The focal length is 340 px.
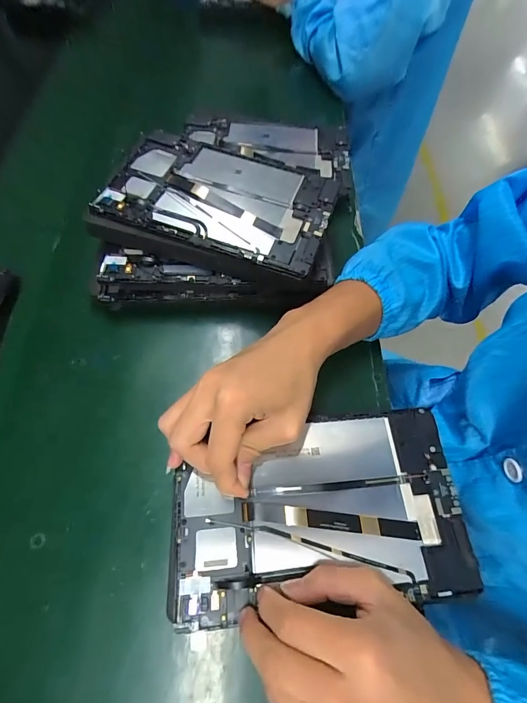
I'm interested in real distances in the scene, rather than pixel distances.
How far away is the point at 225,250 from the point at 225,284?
1.43 inches

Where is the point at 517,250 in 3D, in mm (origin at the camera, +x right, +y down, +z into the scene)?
(217, -87, 291)

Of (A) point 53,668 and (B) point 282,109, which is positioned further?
(B) point 282,109

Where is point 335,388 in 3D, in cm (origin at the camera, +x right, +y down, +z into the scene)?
(8.2, 4.2, 39.1)

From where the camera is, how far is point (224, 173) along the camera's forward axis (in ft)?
1.289

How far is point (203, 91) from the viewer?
853 millimetres

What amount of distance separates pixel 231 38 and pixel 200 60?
136mm

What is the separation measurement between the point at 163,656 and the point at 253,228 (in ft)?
1.259

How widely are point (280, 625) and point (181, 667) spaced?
0.111 metres

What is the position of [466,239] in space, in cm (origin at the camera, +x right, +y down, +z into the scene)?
(21.8, -12.0, 36.6)

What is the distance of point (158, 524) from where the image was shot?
29.9 centimetres

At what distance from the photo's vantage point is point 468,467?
1.178 feet

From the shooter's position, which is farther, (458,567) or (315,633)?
(458,567)

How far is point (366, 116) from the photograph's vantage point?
0.677m

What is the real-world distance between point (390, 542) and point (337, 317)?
193 millimetres

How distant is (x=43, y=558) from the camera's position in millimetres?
282

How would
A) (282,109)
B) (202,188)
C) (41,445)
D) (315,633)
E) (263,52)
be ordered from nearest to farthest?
(315,633)
(41,445)
(202,188)
(263,52)
(282,109)

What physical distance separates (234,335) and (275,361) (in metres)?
0.120

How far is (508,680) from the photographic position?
0.217 m

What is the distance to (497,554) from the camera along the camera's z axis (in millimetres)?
277

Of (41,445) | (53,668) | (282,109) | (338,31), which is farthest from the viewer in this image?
(282,109)

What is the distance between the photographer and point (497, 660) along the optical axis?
0.750ft
